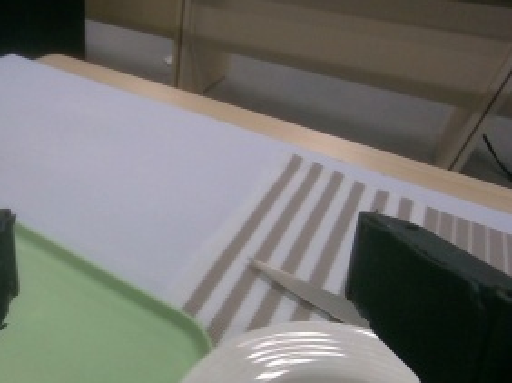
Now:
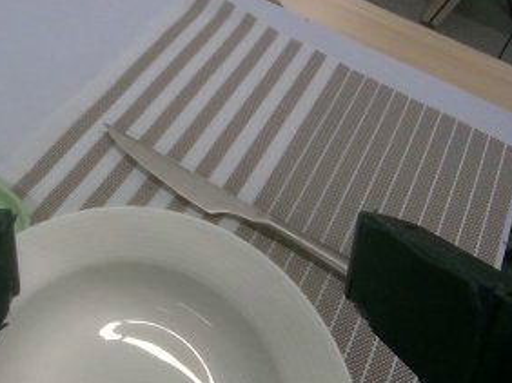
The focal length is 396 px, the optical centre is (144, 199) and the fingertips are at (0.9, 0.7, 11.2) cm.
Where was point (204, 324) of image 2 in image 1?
out of view
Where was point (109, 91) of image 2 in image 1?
[241, 230]
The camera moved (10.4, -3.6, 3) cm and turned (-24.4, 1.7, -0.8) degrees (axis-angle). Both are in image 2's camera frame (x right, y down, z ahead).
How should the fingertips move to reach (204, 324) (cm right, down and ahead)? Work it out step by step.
Same point in image 1: out of view, so can't triangulate
Depth by eye ≈ 21.3 cm
Right of the camera = (x - centre x) × depth / focal length = (204 - 144) × 21.3 / 396 = 3.2 cm
Down from the camera = (y - centre y) × depth / focal length = (324 - 199) × 21.3 / 396 = 6.7 cm
From the fingertips = (right, down, depth) - fingertips = (3.2, 6.7, 21.3) - (0.9, 0.7, 11.2) = (2.3, 6.0, 10.1) cm
Between the fingers? no
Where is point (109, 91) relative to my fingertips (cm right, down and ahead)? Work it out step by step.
Same point in image 1: (241, 230)
Lens distortion: small
Corrected for the turn = (241, 230) rotated by (24.4, -1.7, 0.8) degrees = (235, 57)
Shift in x = 235 - 109 = 126 px
Pixels from centre = 235 - 144 = 91 px
Depth = (focal length × move right - pixels from centre × move ahead) / shift = (396 × 10.4 - 91 × 3) / 126 = (4118.4 - 273) / 126 = 3845.4 / 126 = 30.5 cm
Right of the camera = (x - centre x) × depth / focal length = (109 - 144) × 30.5 / 396 = -2.7 cm
Down from the camera = (y - centre y) × depth / focal length = (91 - 199) × 30.5 / 396 = -8.3 cm
From the fingertips = (right, down, depth) - fingertips = (-2.7, -8.3, 30.5) - (0.9, 0.7, 11.2) = (-3.6, -9.0, 19.3) cm
Between the fingers? no
